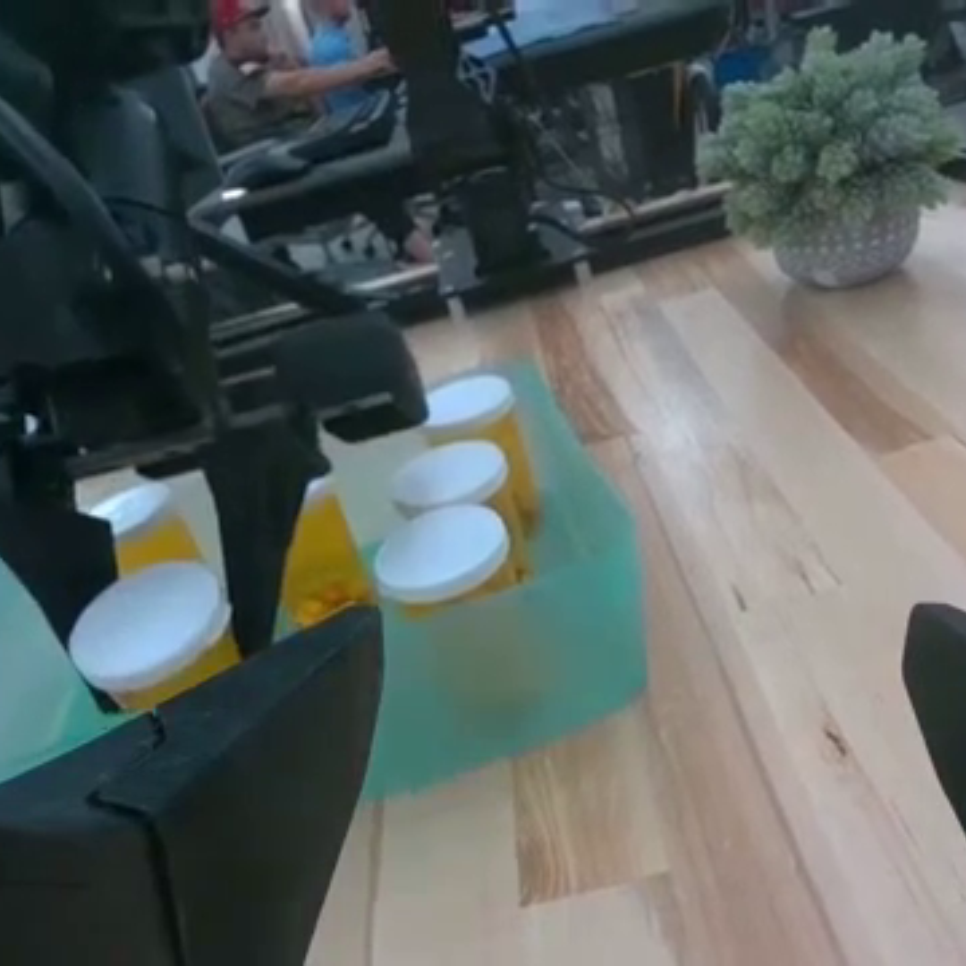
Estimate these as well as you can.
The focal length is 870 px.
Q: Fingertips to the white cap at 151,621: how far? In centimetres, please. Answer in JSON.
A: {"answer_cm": 19.6}
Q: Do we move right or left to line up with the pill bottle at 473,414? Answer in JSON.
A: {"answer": "left"}
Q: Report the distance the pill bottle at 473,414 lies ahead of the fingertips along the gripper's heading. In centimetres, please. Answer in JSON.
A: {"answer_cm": 25.4}
